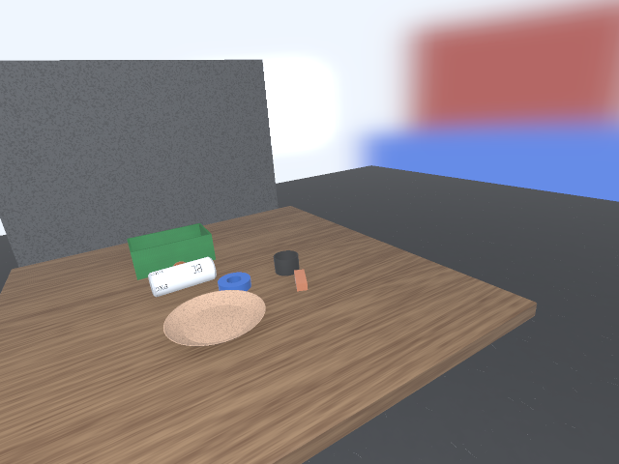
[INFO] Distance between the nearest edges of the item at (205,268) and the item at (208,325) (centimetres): 7.6 cm
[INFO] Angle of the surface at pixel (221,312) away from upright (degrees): 90°
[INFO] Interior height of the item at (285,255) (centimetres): 3.5 cm
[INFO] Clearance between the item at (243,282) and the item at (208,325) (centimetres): 1.6 cm
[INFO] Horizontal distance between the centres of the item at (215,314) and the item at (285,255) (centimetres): 23.5 cm
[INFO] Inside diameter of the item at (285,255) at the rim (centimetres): 5.3 cm
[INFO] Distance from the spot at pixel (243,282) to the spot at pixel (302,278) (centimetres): 12.4 cm
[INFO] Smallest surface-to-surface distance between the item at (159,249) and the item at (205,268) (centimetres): 7.9 cm
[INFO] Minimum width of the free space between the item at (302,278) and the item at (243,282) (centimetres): 9.5 cm
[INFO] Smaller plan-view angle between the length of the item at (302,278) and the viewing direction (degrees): 5°
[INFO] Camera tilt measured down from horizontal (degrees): 20°
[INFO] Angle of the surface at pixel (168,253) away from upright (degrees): 0°
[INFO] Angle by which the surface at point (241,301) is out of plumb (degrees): 64°
